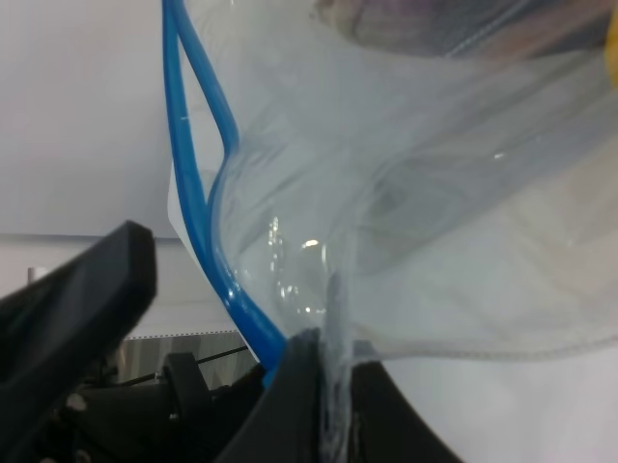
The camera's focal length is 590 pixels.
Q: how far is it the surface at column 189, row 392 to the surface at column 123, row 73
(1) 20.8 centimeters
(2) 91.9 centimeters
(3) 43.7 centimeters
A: 3
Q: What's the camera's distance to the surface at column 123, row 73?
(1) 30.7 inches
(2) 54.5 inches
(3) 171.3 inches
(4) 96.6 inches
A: 1
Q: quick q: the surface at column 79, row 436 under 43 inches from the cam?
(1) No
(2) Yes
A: 2
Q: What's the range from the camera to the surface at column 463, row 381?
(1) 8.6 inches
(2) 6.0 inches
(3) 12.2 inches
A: 3
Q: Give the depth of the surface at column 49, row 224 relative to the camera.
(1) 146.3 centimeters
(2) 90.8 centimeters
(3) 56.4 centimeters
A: 2
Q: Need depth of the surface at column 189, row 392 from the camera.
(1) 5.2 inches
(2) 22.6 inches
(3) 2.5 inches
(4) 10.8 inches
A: 2
